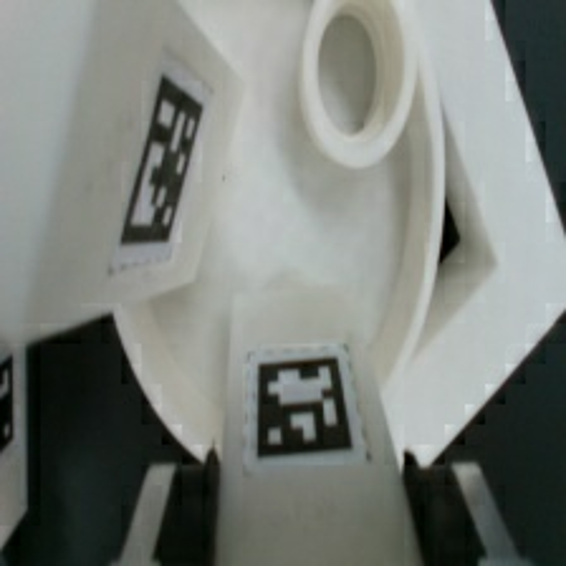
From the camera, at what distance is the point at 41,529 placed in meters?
0.17

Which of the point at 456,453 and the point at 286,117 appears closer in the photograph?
the point at 286,117

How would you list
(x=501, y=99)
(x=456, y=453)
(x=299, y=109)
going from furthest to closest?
1. (x=456, y=453)
2. (x=299, y=109)
3. (x=501, y=99)

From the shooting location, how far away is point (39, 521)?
0.17 metres

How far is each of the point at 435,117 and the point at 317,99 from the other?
3.6 cm

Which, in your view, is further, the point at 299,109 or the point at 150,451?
the point at 150,451

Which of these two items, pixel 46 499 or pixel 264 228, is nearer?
pixel 264 228

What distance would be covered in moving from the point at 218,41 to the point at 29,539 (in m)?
0.14

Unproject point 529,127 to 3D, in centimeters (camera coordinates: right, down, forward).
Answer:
(7.3, -2.5, 12.0)

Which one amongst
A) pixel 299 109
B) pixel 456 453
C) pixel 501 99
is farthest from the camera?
pixel 456 453

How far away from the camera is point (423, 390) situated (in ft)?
0.42

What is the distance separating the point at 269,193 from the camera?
0.14m

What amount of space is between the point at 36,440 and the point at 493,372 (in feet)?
0.58

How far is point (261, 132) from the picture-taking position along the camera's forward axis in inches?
5.59

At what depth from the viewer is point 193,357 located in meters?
0.14

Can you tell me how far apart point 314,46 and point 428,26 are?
0.03m

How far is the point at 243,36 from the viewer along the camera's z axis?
13.8 centimetres

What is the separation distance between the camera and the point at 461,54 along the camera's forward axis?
11.8 cm

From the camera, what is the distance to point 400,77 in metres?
0.12

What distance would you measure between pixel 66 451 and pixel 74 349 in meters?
0.03

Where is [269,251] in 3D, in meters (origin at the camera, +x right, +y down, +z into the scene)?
(-0.007, -0.006, 0.146)

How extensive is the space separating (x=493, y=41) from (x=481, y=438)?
3.52 inches

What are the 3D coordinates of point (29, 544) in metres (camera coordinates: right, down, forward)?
(-0.112, 0.065, 0.172)
